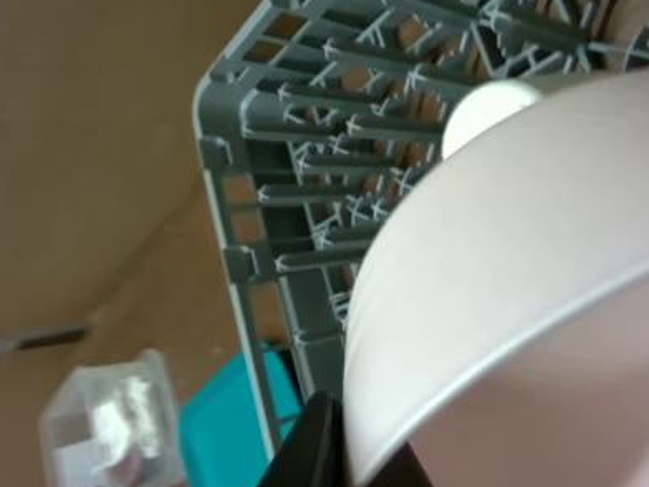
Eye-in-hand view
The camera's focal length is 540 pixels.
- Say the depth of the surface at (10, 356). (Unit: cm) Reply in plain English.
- The distance from the camera to the surface at (10, 356) comes out to 118.7 cm.
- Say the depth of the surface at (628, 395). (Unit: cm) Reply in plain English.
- The distance from the camera to the surface at (628, 395) comes out to 13.1 cm.
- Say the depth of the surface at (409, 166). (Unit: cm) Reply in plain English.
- The distance from the camera to the surface at (409, 166) comes out to 39.9 cm.
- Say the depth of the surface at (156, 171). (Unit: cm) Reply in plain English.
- The distance from the camera to the surface at (156, 171) comes out to 62.8 cm.
